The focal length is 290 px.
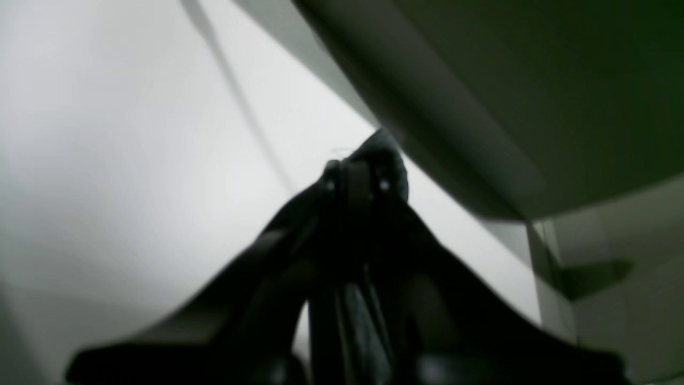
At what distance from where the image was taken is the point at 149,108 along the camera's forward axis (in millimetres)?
273

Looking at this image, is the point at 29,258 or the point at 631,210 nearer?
the point at 29,258

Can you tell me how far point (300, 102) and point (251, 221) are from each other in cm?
19.0

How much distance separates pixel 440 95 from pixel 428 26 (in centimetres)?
11.1

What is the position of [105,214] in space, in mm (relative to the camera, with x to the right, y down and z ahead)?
(-185, 15, 220)

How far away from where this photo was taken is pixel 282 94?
0.384m

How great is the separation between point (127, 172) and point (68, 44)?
0.132 metres

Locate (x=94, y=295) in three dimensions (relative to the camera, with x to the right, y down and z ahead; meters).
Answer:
(-0.175, 0.069, 0.198)

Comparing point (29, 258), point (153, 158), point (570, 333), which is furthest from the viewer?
point (570, 333)

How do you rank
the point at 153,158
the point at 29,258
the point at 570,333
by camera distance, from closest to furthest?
the point at 29,258 → the point at 153,158 → the point at 570,333

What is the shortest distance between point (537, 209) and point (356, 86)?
0.463m

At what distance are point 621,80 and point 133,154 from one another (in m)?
0.589

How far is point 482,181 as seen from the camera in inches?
23.72

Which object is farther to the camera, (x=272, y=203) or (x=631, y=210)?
(x=631, y=210)

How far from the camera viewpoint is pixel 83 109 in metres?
0.239

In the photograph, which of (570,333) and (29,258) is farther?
(570,333)

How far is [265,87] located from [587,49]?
16.70 inches

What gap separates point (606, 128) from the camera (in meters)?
0.445

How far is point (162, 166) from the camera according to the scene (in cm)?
25.9

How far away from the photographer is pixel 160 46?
0.307 metres

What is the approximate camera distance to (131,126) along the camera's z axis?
25.7 centimetres

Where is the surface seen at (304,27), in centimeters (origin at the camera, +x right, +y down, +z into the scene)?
(-7.1, -27.3, 47.1)

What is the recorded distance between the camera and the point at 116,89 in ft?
0.859
